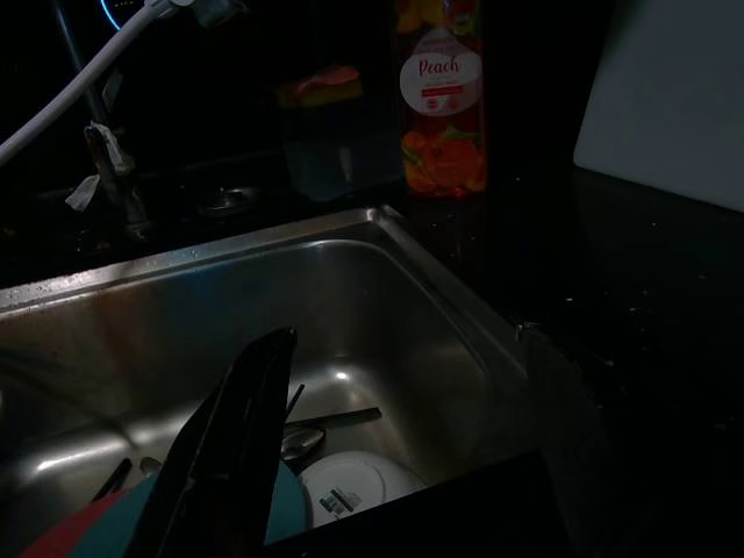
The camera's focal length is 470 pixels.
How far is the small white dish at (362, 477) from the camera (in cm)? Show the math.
Real size ≈ 8.2 cm
Opposite edges: (310, 495), (398, 466)
Size in the image = √((398 - 310)² + (495 - 466)²) = 93 px
Depth = focal length · real size / size in the image = 470 · 8.2 / 93 = 41.4 cm
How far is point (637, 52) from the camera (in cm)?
46.0
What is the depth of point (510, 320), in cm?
30.7
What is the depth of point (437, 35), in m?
0.428
